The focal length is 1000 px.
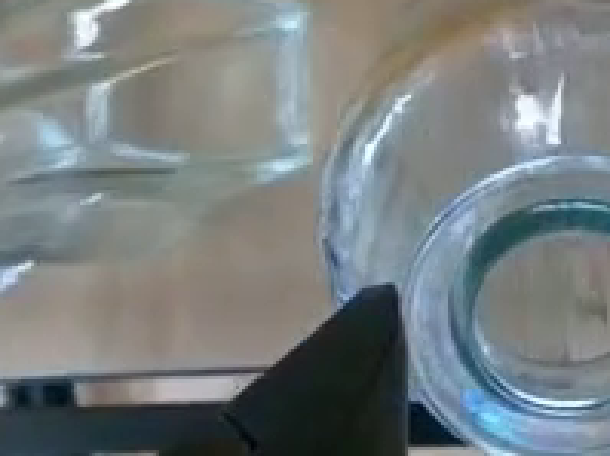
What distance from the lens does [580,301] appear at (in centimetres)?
10.1

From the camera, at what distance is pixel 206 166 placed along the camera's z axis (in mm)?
229

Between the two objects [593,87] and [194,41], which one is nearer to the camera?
[593,87]

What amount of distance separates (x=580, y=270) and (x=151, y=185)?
0.147 metres

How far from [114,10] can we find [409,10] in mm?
66

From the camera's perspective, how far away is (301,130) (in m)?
0.218

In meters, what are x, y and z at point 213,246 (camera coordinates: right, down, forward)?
(-0.020, 0.004, 0.235)

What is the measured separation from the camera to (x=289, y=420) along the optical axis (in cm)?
7.6

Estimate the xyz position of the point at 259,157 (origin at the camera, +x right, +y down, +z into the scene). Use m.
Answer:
(-0.009, -0.016, 0.223)

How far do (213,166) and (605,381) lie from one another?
5.53 inches

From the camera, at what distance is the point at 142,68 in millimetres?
225

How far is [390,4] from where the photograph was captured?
202 millimetres

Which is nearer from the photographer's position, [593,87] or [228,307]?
[593,87]

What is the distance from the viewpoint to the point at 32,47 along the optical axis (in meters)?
0.229

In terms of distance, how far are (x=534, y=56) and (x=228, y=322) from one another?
145 millimetres

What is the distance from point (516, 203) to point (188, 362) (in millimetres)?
158

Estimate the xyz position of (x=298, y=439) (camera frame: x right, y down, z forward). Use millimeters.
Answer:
(0, 15, 73)

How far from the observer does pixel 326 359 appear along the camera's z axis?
8.7 cm

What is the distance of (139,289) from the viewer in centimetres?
24.5
